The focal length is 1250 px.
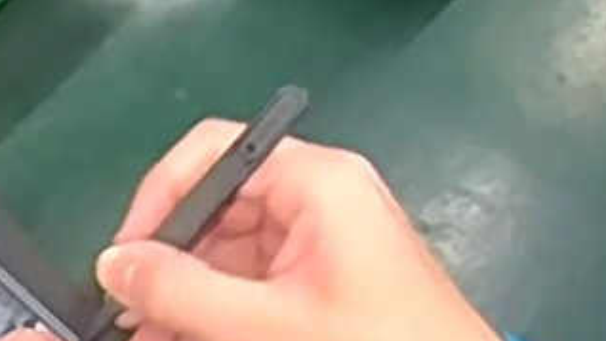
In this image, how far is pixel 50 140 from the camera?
430mm

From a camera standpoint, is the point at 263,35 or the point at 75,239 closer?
the point at 75,239

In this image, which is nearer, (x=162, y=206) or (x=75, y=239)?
(x=162, y=206)

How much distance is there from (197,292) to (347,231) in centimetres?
4.5

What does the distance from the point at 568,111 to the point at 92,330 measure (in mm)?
201

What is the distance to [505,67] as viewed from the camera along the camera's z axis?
475 millimetres

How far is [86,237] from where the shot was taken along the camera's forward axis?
41.9 cm

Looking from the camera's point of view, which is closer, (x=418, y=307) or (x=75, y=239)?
(x=418, y=307)

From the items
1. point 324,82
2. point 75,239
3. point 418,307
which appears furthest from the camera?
point 324,82

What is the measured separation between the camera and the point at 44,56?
0.439m

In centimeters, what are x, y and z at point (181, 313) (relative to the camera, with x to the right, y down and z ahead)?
(-3.3, 4.0, 34.4)

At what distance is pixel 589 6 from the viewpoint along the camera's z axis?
0.497 meters

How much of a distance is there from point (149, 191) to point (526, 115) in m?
0.166

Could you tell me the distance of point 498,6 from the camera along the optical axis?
0.487 metres

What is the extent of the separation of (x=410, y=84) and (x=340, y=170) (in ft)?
0.375

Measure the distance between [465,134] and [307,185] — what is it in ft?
0.396

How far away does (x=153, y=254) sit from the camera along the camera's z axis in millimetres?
355

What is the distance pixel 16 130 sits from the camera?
429mm

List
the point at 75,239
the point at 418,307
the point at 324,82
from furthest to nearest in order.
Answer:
the point at 324,82 > the point at 75,239 > the point at 418,307

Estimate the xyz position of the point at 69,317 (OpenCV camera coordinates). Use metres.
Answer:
(-0.072, 0.045, 0.382)

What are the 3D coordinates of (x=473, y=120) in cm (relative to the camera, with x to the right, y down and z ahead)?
(6.2, -1.8, 46.2)

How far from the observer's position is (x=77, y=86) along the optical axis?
17.28 inches

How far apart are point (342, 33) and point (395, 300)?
0.499 ft
